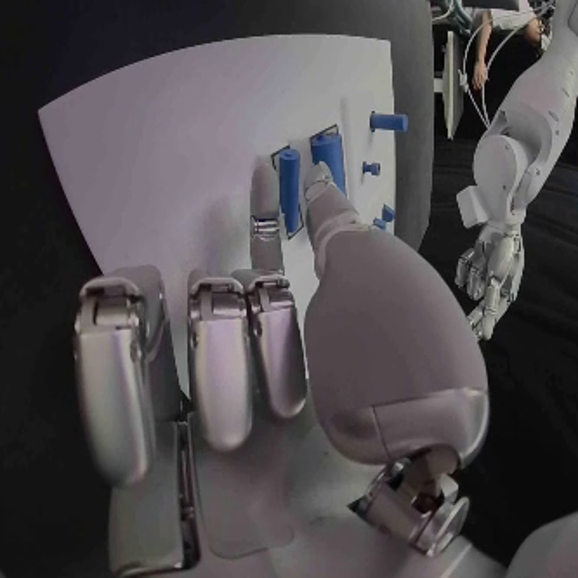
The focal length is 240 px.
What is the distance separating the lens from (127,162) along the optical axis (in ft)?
0.302

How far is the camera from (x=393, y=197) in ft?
1.165

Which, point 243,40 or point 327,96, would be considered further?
point 327,96

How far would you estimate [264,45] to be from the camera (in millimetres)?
124

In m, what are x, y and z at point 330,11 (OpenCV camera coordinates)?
(0.037, -0.213, 0.154)

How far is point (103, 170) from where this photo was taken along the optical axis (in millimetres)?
84

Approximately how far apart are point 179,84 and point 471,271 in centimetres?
40.8

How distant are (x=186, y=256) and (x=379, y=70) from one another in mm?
299

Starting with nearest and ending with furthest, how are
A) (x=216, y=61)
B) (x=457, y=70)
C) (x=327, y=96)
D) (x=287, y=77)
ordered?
(x=216, y=61), (x=287, y=77), (x=327, y=96), (x=457, y=70)

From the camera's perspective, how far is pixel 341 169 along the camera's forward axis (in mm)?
170

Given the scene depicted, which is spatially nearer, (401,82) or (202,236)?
(202,236)

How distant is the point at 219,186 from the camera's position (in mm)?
135

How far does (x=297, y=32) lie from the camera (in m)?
0.139

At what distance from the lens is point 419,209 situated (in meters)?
0.557

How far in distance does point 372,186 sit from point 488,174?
0.175 m

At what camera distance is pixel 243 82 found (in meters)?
0.124

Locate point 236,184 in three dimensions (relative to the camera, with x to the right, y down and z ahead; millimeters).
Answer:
(-35, -54, 143)

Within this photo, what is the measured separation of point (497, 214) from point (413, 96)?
27.0cm

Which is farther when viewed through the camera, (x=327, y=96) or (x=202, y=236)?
(x=327, y=96)

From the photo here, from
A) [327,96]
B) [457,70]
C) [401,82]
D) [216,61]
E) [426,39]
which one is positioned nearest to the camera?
[216,61]

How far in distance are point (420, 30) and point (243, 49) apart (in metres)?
0.521

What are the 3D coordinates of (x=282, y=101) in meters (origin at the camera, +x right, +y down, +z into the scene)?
(-0.007, -0.110, 0.148)

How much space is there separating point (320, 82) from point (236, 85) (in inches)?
3.48
